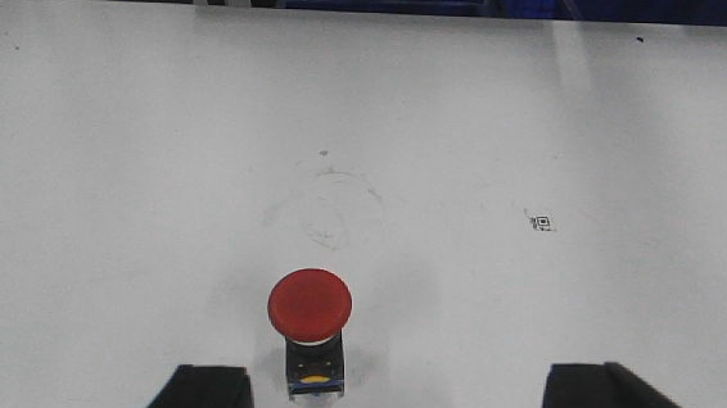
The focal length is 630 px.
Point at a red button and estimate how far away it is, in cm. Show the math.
Location: (311, 300)
Edges: (269, 305), (351, 305)
Apparent size = 351 - 269 = 82 px
Physical size: about 3.7 cm
Distance = focal length * physical size / apparent size = 630 * 3.7 / 82 = 28.4 cm
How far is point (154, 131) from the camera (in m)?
0.45
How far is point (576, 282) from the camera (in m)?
0.40
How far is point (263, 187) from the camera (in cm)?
42.9
